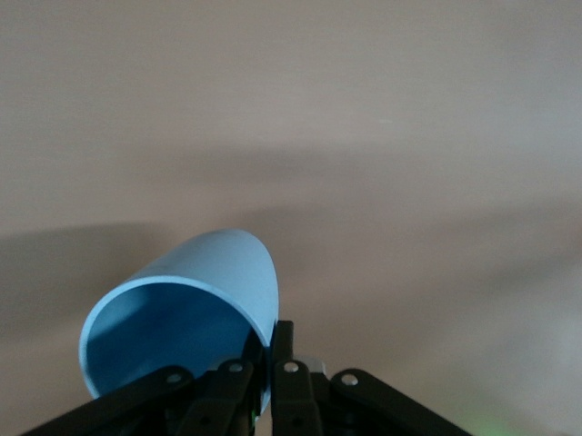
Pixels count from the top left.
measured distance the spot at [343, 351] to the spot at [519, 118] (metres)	0.395
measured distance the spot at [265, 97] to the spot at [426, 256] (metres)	0.280
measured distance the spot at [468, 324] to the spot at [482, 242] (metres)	0.124
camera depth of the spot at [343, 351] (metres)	0.411
